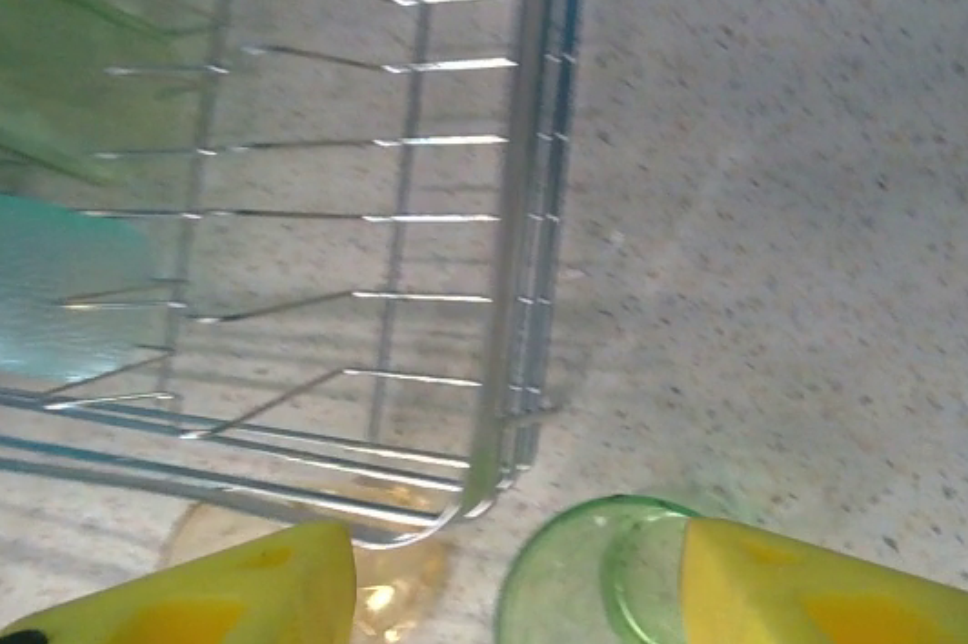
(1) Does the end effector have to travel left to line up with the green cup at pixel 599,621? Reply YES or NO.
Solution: NO
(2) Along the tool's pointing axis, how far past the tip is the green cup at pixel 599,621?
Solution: The gripper's remaining advance to be level with the green cup at pixel 599,621 is 99 millimeters.
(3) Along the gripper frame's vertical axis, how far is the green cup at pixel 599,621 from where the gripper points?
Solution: To bring the jaws onto the green cup at pixel 599,621 vertically in the wrist view, the gripper should travel 135 millimeters down.
